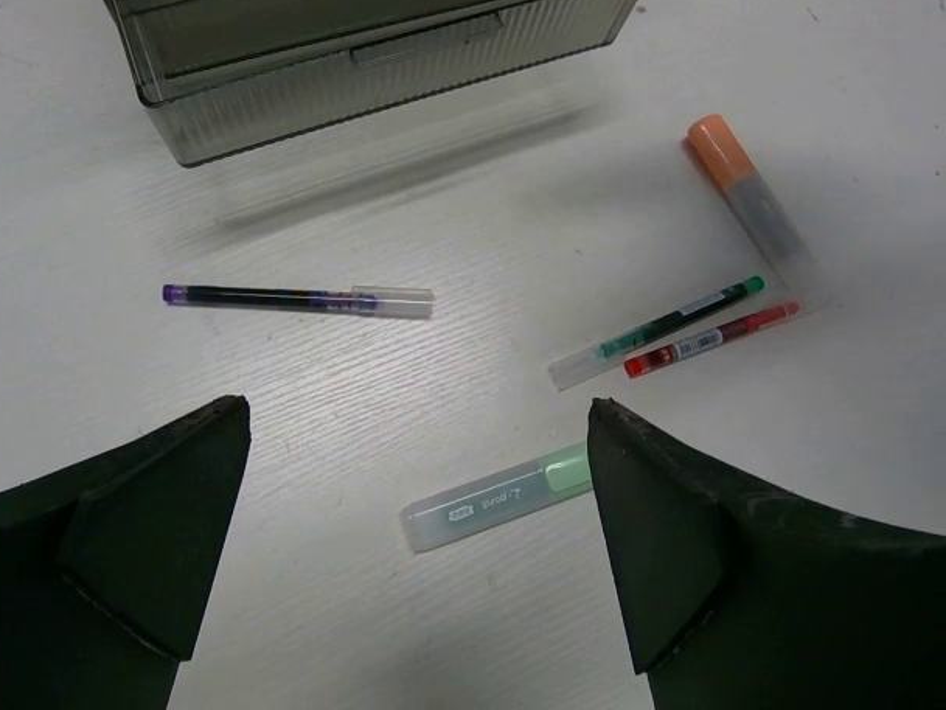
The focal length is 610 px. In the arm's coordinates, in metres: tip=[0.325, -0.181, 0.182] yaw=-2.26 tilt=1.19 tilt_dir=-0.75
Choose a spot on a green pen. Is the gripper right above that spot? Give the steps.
Green pen: pixel (598, 359)
Going straight down, the gripper lands at: (383, 475)
Error right in the picture ~ 0.115 m
Error up in the picture ~ 0.063 m
Picture right, in the arm's axes = (cos(yaw), sin(yaw)) = (cos(-2.26), sin(-2.26)) = (-0.636, -0.772)
Picture up, in the arm's axes = (-sin(yaw), cos(yaw)) = (0.772, -0.636)
Move = error right * picture right + error up * picture up = 0.115 * (-0.636, -0.772) + 0.063 * (0.772, -0.636) = (-0.025, -0.129) m
Target = tip + move = (0.325, -0.181) + (-0.025, -0.129) = (0.300, -0.310) m
Distance to move = sqrt((-0.025)**2 + (-0.129)**2) = 0.131 m
Lined up (within 0.02 m)? 0.131 >= 0.02, so no
